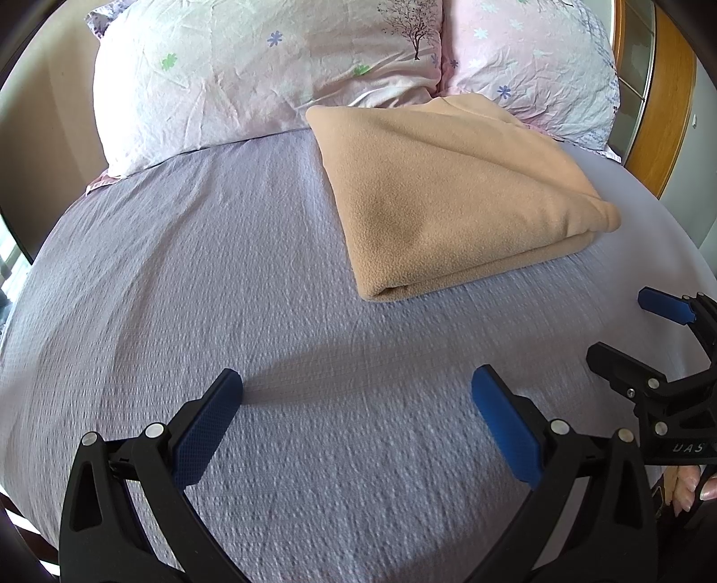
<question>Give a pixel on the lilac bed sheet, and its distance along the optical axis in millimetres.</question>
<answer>(179, 269), 147 mm</answer>
